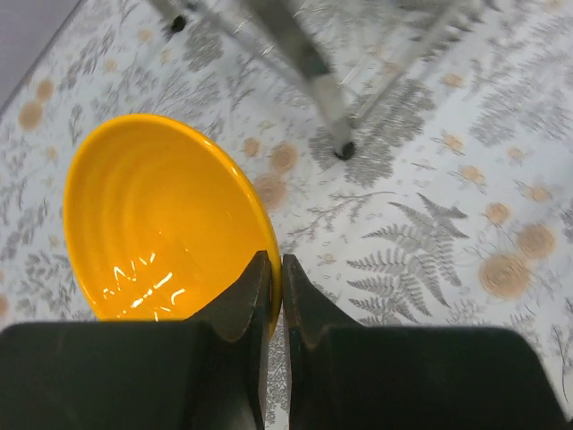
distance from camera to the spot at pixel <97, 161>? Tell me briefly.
The z-distance from the camera to the spot at pixel <97, 161> is 6 inches.

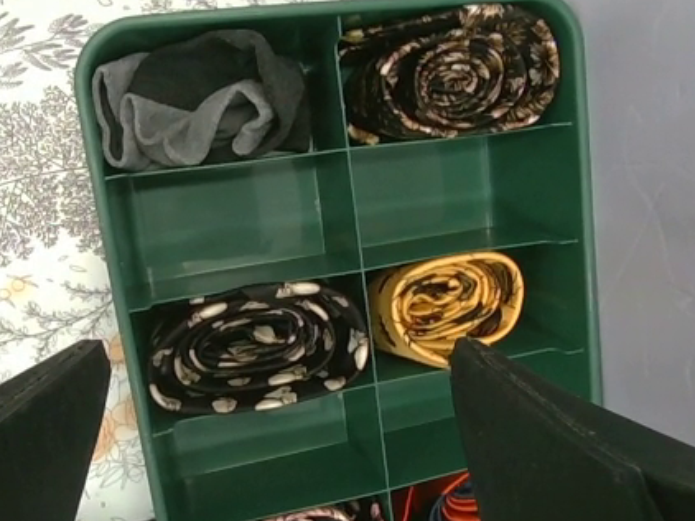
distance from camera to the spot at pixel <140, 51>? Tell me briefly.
The z-distance from the camera to the spot at pixel <140, 51> is 11 inches.

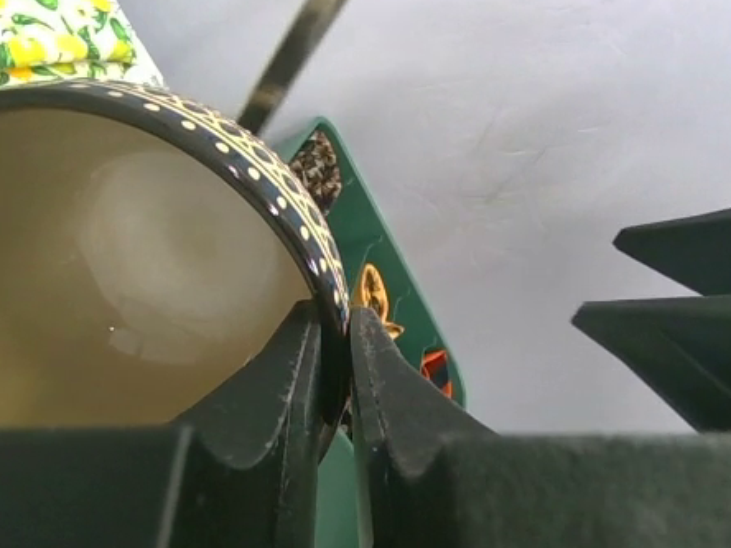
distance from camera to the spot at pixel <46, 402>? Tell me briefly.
The z-distance from the camera to the spot at pixel <46, 402> is 7 inches.

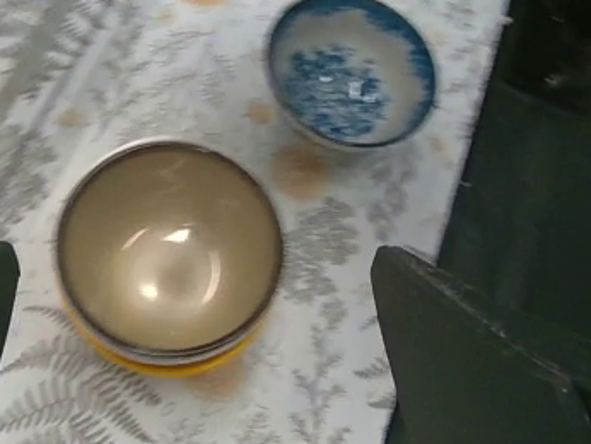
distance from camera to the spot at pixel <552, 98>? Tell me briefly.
The z-distance from the camera to the spot at pixel <552, 98> is 22 inches.

